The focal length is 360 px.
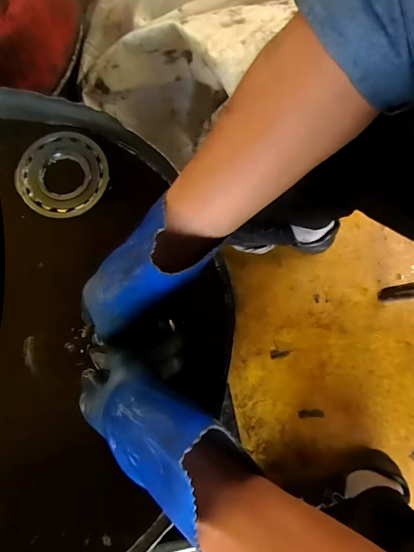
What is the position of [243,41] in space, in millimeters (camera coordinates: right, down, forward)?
(53, -342, 526)

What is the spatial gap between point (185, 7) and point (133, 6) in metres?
0.108

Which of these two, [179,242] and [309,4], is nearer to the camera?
[309,4]

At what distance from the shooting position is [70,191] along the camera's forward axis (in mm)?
475

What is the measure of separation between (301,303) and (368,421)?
0.884ft

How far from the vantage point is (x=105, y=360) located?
411mm

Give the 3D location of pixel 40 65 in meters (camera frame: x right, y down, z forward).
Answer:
(-0.279, -0.353, 0.605)

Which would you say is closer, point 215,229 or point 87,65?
point 215,229

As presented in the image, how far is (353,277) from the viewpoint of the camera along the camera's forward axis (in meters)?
0.809

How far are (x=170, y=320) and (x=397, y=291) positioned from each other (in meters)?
0.552

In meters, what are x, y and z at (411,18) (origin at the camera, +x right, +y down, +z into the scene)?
(0.110, -0.139, 0.195)

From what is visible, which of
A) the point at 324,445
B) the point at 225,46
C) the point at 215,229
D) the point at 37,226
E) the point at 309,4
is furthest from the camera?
the point at 324,445

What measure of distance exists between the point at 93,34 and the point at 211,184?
0.671 m

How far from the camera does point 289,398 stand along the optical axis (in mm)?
733

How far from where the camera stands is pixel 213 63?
0.517m

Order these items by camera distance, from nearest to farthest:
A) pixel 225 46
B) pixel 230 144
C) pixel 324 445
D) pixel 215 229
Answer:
pixel 230 144 < pixel 215 229 < pixel 225 46 < pixel 324 445

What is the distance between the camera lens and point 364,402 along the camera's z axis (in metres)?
0.739

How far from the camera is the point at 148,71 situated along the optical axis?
0.606 metres

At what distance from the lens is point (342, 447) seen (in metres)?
0.713

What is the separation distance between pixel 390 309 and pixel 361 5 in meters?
0.711

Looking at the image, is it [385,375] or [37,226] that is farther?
[385,375]

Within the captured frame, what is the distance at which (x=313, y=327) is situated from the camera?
771 mm

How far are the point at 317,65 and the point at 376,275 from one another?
2.220 ft
